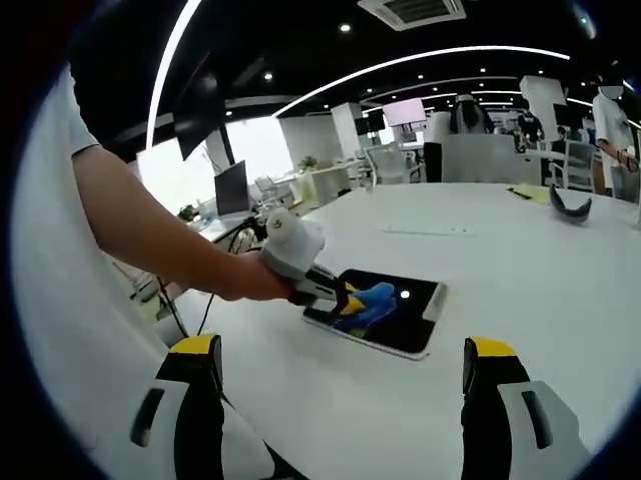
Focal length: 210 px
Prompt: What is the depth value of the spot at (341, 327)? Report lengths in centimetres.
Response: 32.1 cm

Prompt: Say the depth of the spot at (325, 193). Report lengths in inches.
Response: 165.9 in

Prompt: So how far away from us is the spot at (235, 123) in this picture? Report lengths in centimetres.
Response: 384.2 cm

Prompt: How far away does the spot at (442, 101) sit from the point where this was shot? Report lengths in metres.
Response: 4.636 m

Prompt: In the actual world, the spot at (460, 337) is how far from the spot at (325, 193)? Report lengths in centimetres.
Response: 416.0 cm

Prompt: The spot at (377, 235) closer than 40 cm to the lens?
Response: No

